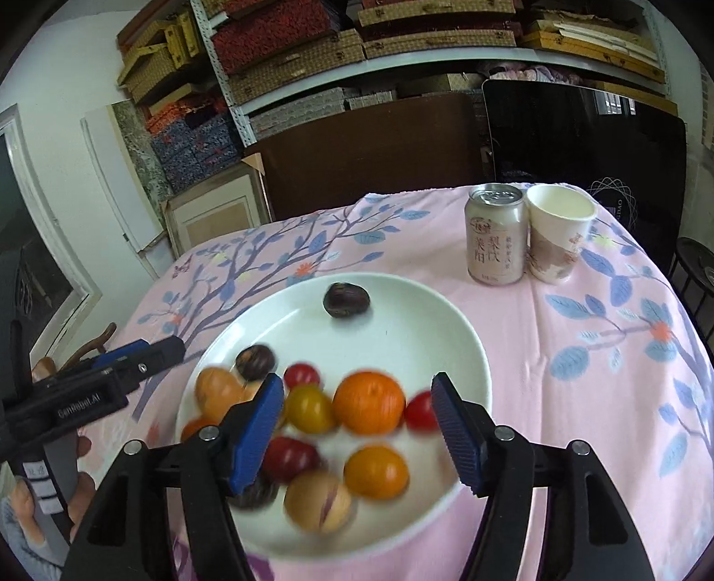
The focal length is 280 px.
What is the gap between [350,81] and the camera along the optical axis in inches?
35.33

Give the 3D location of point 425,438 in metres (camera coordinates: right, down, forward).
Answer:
(0.046, 0.099, 0.167)

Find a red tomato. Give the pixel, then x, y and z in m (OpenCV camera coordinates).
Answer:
[421,410], at (0.040, 0.074, 0.161)

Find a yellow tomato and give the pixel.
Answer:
(308, 408)

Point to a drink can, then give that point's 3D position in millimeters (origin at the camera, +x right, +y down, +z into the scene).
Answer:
(496, 234), at (124, -51, 226)

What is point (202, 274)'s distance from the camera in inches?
17.96

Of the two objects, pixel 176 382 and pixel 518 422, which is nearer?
pixel 518 422

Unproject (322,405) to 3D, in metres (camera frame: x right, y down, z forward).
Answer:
(-0.023, 0.077, 0.177)

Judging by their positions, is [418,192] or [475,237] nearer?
[475,237]

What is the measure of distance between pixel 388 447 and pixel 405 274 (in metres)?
0.20

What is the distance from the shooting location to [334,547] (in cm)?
10.8

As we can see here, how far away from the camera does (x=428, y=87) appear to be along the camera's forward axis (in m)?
0.82

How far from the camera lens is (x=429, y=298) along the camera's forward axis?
0.23 metres

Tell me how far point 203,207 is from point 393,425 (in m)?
1.30

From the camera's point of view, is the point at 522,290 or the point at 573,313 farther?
the point at 522,290

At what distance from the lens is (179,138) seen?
1.06 meters

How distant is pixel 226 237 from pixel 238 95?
29.58 inches

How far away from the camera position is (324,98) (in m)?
0.89

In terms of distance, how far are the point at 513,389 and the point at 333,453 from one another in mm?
141

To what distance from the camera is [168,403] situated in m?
0.26

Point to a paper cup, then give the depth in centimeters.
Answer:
[558, 231], 19.7 centimeters

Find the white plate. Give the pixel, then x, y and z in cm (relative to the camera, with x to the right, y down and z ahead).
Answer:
[448, 314], at (7.3, 1.8, 21.5)
